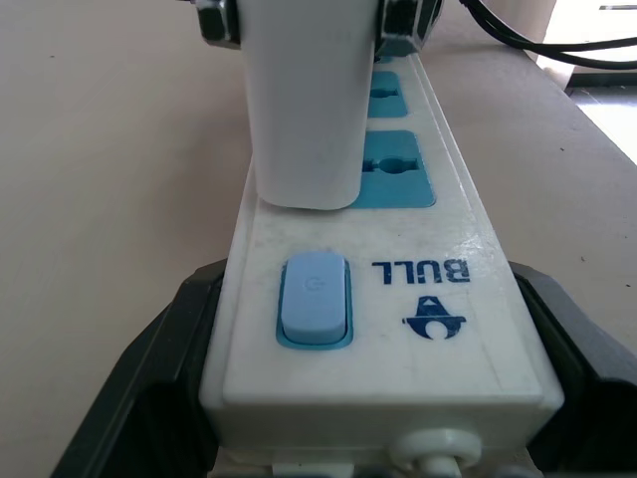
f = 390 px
Operator: i need the depth for the surface at 365,309
In cm, please.
Robot: 6.9
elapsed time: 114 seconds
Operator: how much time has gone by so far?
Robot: 114 seconds have gone by.
Operator: At what distance from the camera does the pale blue switch at 314,298 appear? In cm, please.
Robot: 6.7
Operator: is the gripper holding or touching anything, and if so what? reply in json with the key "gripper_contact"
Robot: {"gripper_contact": "it looks like the white power strip, which sits between the dark fingers"}
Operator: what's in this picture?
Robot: a close-up of a white power strip with blue sockets and a blue switch, sitting on a pale surface between dark gripper fingers, with a white object standing over it.
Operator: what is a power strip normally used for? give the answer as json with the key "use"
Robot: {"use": "plugging several electrical devices into one power source"}
